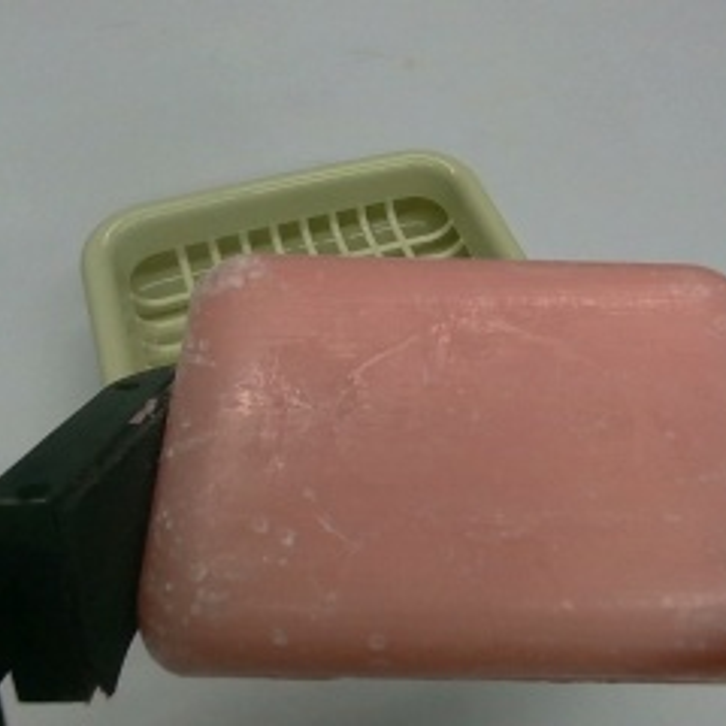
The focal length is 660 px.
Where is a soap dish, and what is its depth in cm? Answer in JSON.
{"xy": [397, 204], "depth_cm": 21.7}
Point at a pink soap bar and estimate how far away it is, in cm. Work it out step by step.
Pixel: (479, 491)
Edge pixels: (483, 675), (488, 261)
Apparent size = √((488 − 483)² + (675 − 261)²) = 414 px
Actual size ≈ 4.6 cm
Depth = focal length × actual size / apparent size = 660 × 4.6 / 414 = 7.3 cm
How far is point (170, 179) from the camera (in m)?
0.24
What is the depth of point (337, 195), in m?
0.21
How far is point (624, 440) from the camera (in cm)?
7.1
